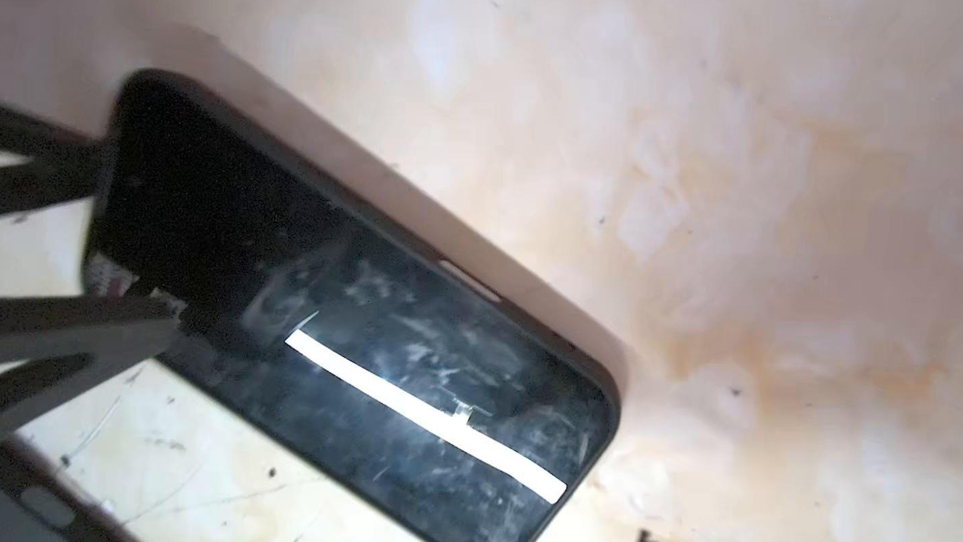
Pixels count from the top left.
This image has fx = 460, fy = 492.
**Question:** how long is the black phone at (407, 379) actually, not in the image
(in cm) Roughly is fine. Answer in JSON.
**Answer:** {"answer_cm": 15}

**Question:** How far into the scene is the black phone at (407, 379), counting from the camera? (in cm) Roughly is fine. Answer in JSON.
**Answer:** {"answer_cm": 13}

